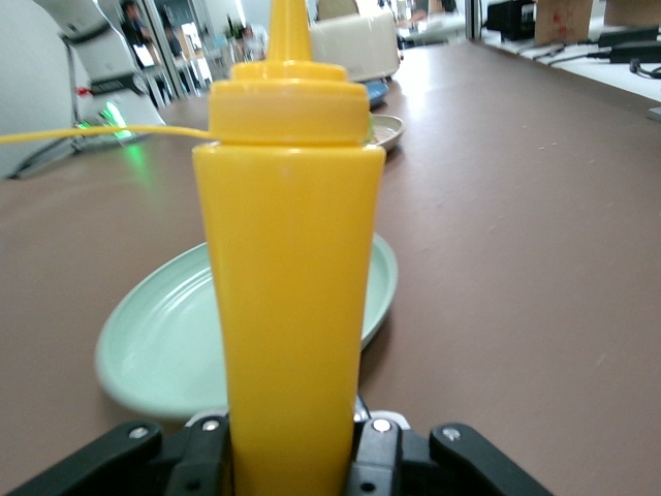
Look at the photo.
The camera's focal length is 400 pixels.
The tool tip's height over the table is 1.8 inches.
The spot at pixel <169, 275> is 0.8 inches above the table.
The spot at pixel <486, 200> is 0.0 inches above the table.
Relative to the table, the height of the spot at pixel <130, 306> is 0.9 inches.
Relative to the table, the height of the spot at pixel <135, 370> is 0.6 inches.
